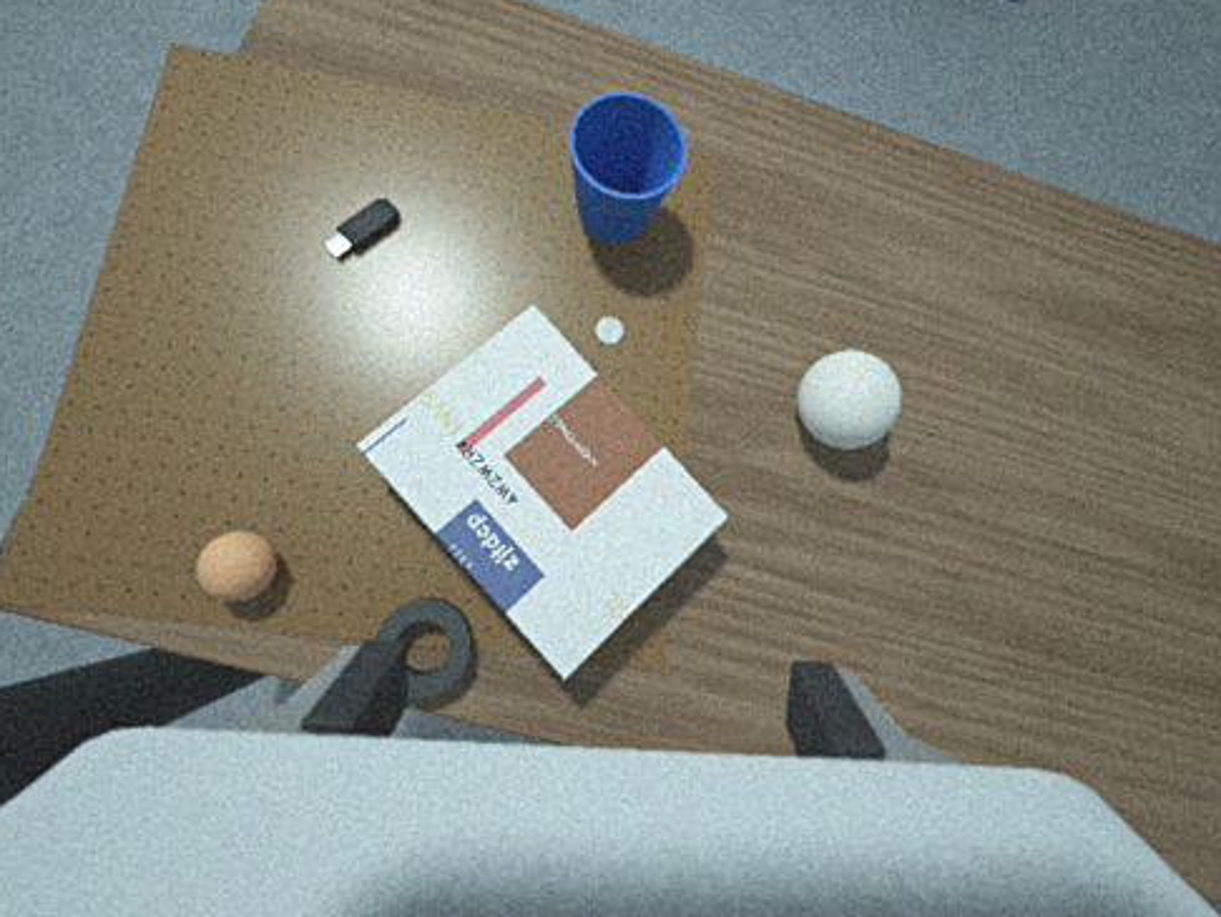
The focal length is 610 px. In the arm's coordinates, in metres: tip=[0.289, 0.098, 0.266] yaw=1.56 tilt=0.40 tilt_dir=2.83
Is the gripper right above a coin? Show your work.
Coin: at (609, 330)
Spot straight below the gripper: (548, 589)
Error right in the image ~ 0.031 m
Error up in the image ~ 0.178 m
Image right, in the arm's axes = (cos(yaw), sin(yaw)) = (cos(1.56), sin(1.56)) = (0.011, 1.000)
Image up, in the arm's axes = (-sin(yaw), cos(yaw)) = (-1.000, 0.011)
Move = error right * image right + error up * image up = 0.031 * (0.011, 1.000) + 0.178 * (-1.000, 0.011) = (-0.178, 0.033) m
New position = tip + move = (0.289, 0.098) + (-0.178, 0.033) = (0.111, 0.131) m
Length of the move = sqrt((-0.178)**2 + 0.033**2) = 0.181 m
Lined up (within 0.02 m)? 0.181 >= 0.02, so no
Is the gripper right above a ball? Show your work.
Ball: at (237, 566)
Spot straight below the gripper: (548, 589)
Error right in the image ~ -0.173 m
Error up in the image ~ 0.004 m
Image right, in the arm's axes = (cos(yaw), sin(yaw)) = (cos(1.56), sin(1.56)) = (0.011, 1.000)
Image up, in the arm's axes = (-sin(yaw), cos(yaw)) = (-1.000, 0.011)
Move = error right * image right + error up * image up = -0.173 * (0.011, 1.000) + 0.004 * (-1.000, 0.011) = (-0.006, -0.173) m
New position = tip + move = (0.289, 0.098) + (-0.006, -0.173) = (0.283, -0.075) m
Length of the move = sqrt((-0.006)**2 + (-0.173)**2) = 0.173 m
Lined up (within 0.02 m)? 0.173 >= 0.02, so no
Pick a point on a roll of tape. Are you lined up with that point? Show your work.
Roll of tape: at (453, 629)
Spot straight below the gripper: (548, 589)
Error right in the image ~ -0.055 m
Error up in the image ~ -0.028 m
Image right, in the arm's axes = (cos(yaw), sin(yaw)) = (cos(1.56), sin(1.56)) = (0.011, 1.000)
Image up, in the arm's axes = (-sin(yaw), cos(yaw)) = (-1.000, 0.011)
Move = error right * image right + error up * image up = -0.055 * (0.011, 1.000) + (-0.028) * (-1.000, 0.011) = (0.027, -0.055) m
New position = tip + move = (0.289, 0.098) + (0.027, -0.055) = (0.316, 0.043) m
Length of the move = sqrt(0.027**2 + (-0.055)**2) = 0.061 m
Lined up (within 0.02 m)? 0.061 >= 0.02, so no
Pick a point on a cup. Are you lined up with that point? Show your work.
Cup: at (624, 162)
Spot straight below the gripper: (548, 589)
Error right in the image ~ 0.033 m
Error up in the image ~ 0.299 m
Image right, in the arm's axes = (cos(yaw), sin(yaw)) = (cos(1.56), sin(1.56)) = (0.011, 1.000)
Image up, in the arm's axes = (-sin(yaw), cos(yaw)) = (-1.000, 0.011)
Move = error right * image right + error up * image up = 0.033 * (0.011, 1.000) + 0.299 * (-1.000, 0.011) = (-0.299, 0.036) m
New position = tip + move = (0.289, 0.098) + (-0.299, 0.036) = (-0.010, 0.134) m
Length of the move = sqrt((-0.299)**2 + 0.036**2) = 0.301 m
Lined up (within 0.02 m)? 0.301 >= 0.02, so no
